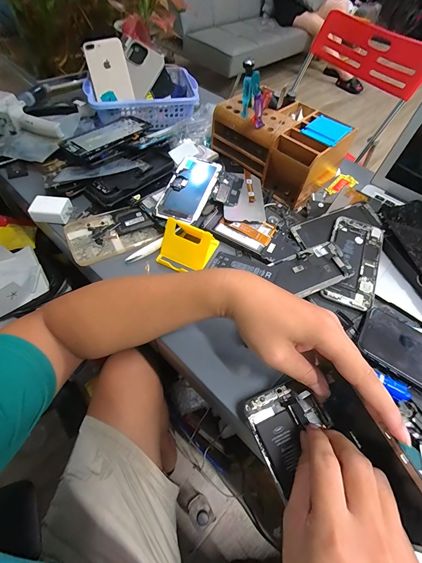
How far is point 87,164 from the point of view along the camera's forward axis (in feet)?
1.55

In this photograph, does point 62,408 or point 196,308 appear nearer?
point 196,308

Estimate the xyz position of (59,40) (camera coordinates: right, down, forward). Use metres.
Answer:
(-0.364, -0.579, 0.656)

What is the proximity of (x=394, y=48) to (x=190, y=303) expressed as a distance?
1175 millimetres

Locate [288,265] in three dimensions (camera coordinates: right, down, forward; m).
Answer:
(0.114, -0.023, 0.403)

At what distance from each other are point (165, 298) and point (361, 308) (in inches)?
10.76

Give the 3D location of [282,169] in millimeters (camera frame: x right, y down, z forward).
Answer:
(124, -194, 475)

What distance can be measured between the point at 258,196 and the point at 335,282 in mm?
200

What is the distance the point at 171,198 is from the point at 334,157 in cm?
28.5

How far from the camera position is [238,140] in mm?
503

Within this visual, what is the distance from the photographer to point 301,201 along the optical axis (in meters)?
0.49

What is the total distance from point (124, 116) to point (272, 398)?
0.58m

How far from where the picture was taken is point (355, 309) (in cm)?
37.7

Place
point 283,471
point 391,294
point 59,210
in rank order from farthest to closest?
point 59,210
point 391,294
point 283,471

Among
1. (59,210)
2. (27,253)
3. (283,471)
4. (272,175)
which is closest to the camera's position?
(283,471)

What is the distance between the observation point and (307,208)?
1.547ft

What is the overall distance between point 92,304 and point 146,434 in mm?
342

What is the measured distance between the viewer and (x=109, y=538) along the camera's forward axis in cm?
38.9

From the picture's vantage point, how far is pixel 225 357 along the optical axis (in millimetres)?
343

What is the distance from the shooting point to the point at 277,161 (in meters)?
0.46

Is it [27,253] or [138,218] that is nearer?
[138,218]

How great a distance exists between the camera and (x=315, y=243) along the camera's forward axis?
42.2cm

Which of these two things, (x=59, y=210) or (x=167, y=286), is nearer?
(x=167, y=286)
